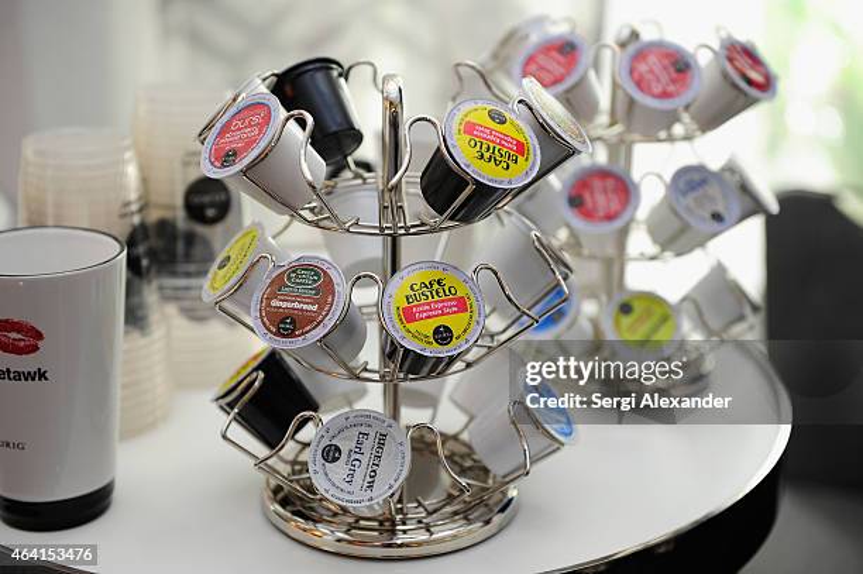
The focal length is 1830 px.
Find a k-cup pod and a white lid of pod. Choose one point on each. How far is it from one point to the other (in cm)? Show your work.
K-cup pod: pixel (261, 154), depth ≈ 90.4 cm
White lid of pod: pixel (358, 459), depth ≈ 95.3 cm
Offset across the image ≈ 16.2 cm
Depth offset = 95.3 - 90.4 = 4.9 cm
Straight-line distance = √(offset across the image² + depth offset²) = √(16.2² + 4.9²) = 16.9 cm
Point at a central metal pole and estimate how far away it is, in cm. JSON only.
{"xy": [391, 212], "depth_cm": 93.7}
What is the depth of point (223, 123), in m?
0.948
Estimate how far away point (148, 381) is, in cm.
110.3
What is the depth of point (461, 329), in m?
0.922
